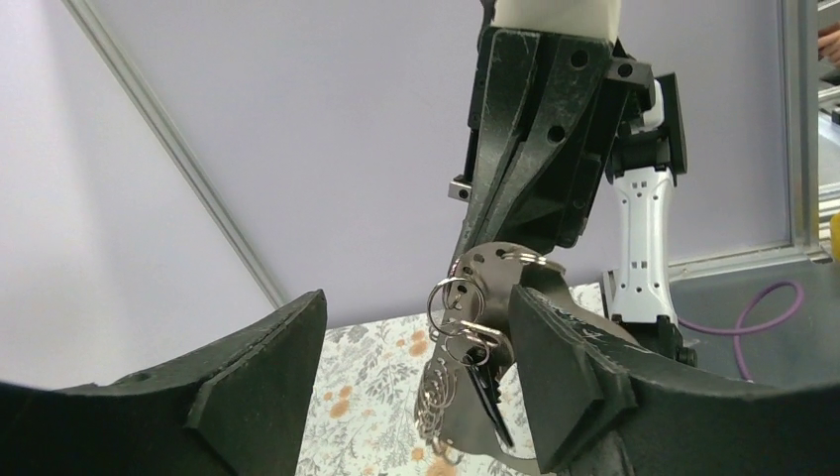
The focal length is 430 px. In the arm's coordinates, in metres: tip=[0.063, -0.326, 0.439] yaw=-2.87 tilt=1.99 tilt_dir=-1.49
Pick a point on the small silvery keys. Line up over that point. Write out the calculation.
Small silvery keys: pixel (473, 341)
Spot straight below the gripper: (470, 406)
Gap right in the image ≈ 0.010 m
Gap up in the image ≈ 0.007 m
Image right, in the arm's axes = (cos(yaw), sin(yaw)) = (cos(-2.87), sin(-2.87)) = (-0.963, -0.268)
Image up, in the arm's axes = (-sin(yaw), cos(yaw)) = (0.268, -0.963)
Move = gap right × image right + gap up × image up = 0.010 × (-0.963, -0.268) + 0.007 × (0.268, -0.963) = (-0.008, -0.009) m
Goal = tip + move = (0.063, -0.326) + (-0.008, -0.009) = (0.055, -0.335) m
Distance to move = √((-0.008)² + (-0.009)²) = 0.012 m
Lined up already (within 0.02 m)? 0.012 < 0.02, so yes
